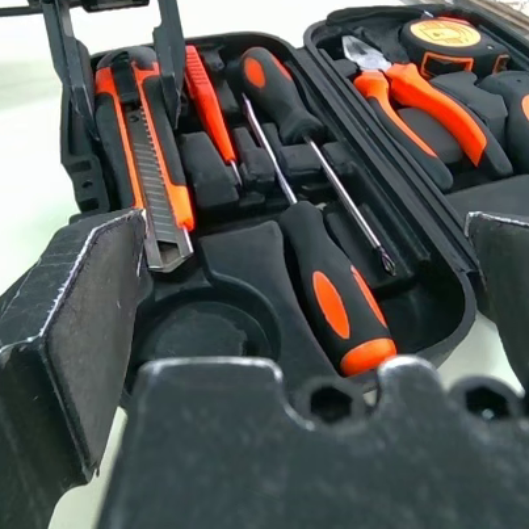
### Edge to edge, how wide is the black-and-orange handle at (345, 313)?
Roughly 2.4 cm

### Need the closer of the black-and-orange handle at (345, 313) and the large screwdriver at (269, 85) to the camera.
The black-and-orange handle

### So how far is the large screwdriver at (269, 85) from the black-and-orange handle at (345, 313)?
Roughly 15.4 cm

